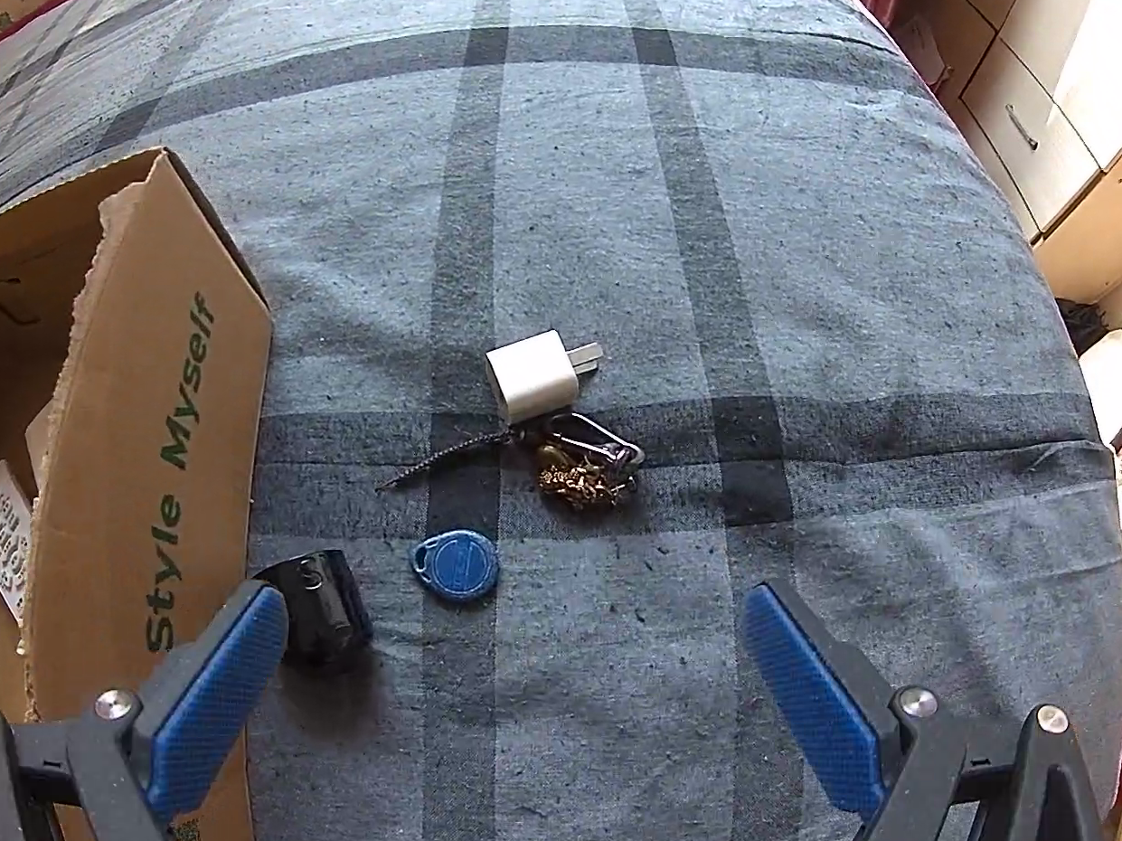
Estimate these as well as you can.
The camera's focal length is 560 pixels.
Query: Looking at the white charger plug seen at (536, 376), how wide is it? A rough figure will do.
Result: Approx. 3 cm.
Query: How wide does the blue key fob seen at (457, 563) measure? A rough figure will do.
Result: Approx. 3 cm.
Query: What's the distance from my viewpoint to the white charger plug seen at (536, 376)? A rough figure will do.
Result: Approx. 21 cm.
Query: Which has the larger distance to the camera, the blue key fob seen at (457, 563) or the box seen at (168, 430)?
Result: The blue key fob.
